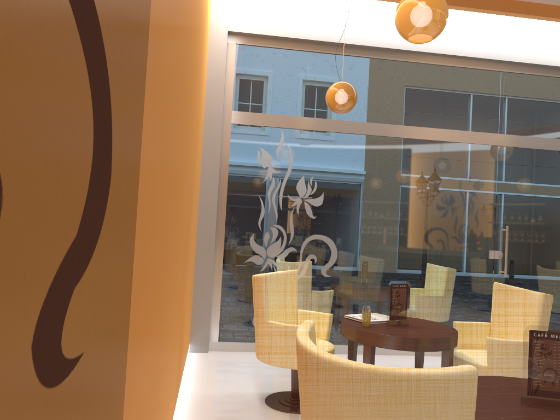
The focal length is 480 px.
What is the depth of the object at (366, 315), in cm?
360.2
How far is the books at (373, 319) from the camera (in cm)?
388.4
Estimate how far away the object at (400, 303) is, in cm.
373.8
